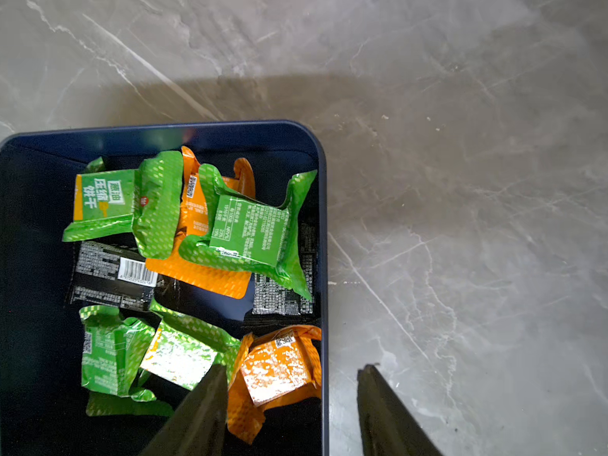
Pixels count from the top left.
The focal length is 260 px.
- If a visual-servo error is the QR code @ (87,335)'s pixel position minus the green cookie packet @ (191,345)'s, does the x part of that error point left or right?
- left
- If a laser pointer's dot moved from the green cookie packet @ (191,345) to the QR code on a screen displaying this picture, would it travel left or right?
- left
